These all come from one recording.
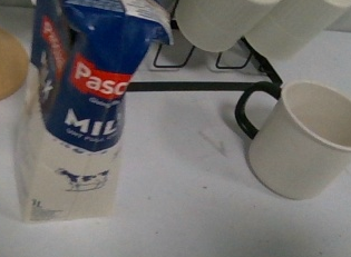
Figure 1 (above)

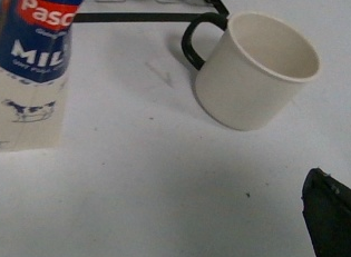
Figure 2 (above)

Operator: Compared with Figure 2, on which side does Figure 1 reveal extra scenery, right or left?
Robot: Left
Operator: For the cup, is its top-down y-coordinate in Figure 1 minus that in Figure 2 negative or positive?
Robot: Positive
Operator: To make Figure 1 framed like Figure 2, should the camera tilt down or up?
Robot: Down
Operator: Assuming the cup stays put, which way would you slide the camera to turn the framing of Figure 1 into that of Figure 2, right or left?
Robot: Right
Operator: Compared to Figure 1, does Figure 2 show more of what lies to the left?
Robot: No
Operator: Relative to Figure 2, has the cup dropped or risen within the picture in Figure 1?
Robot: Dropped
